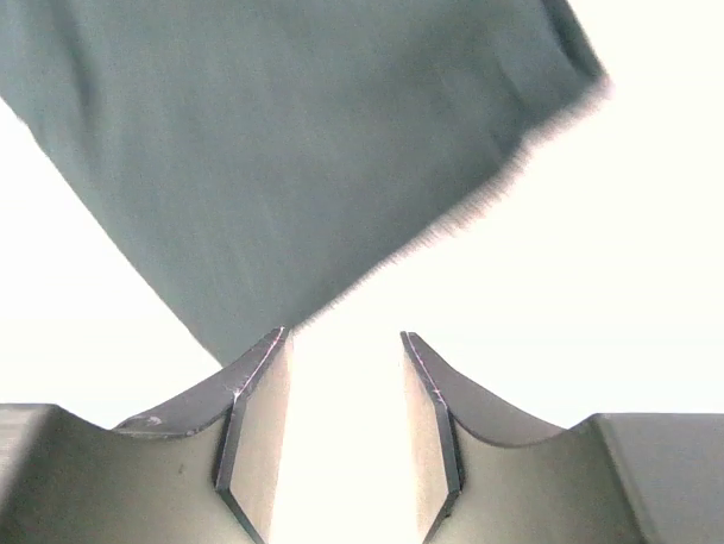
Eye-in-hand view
Question: Is my end effector aligned on the black cloth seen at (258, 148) inside 2 cm? Return a boolean.
Answer: false

Question: How much further along its pointing direction must the tool tip go to reach the level of the black cloth, in centimeters? Digits only.
Answer: 10.8

